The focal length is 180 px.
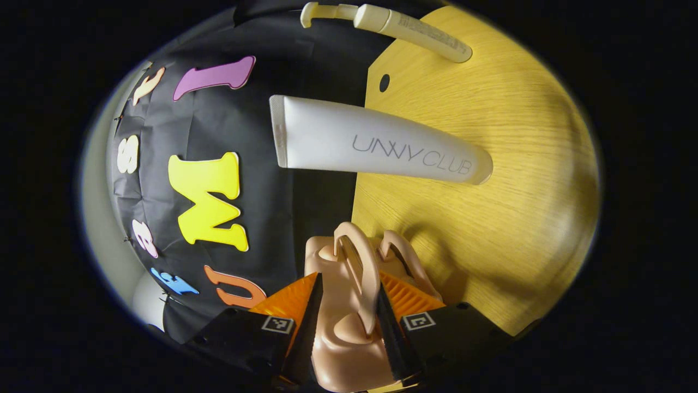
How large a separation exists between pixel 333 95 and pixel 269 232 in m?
0.47

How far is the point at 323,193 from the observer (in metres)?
0.46

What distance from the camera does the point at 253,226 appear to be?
17.36 inches

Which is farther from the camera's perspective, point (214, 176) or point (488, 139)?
point (214, 176)

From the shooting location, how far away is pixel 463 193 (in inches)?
6.10

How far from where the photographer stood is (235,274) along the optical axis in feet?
1.57

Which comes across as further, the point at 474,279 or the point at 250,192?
the point at 250,192

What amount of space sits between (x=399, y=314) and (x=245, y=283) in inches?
25.94

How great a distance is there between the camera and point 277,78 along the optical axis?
13.10 inches

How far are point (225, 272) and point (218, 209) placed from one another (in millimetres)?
296

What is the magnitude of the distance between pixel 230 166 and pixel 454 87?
510 mm

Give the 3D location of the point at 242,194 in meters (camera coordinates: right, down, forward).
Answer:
(-0.287, -0.014, 0.407)

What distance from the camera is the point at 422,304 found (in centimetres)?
7.4

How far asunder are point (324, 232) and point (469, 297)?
16.69 inches

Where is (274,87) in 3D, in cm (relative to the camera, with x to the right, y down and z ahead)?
(-19.8, -33.7, 34.1)

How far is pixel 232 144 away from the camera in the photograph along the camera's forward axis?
366mm

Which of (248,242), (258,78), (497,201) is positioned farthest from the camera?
(248,242)

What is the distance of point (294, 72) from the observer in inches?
13.44

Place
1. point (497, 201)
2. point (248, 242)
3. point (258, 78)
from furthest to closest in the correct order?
point (248, 242)
point (258, 78)
point (497, 201)

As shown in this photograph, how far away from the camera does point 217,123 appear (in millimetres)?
339

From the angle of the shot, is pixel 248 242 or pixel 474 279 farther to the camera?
pixel 248 242

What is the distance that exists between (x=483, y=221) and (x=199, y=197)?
64.1 cm

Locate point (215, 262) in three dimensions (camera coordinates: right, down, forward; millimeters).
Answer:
(-487, 269, 455)
